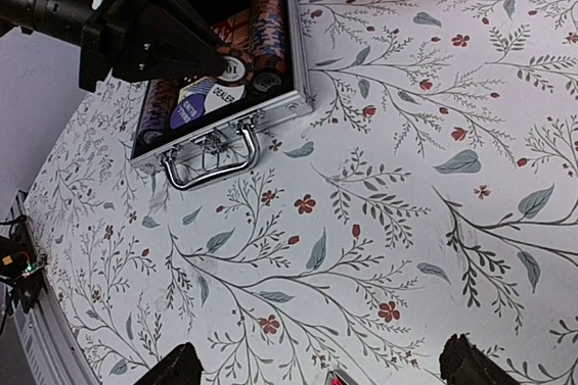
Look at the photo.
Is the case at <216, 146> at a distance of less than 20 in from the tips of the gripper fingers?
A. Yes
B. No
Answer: A. Yes
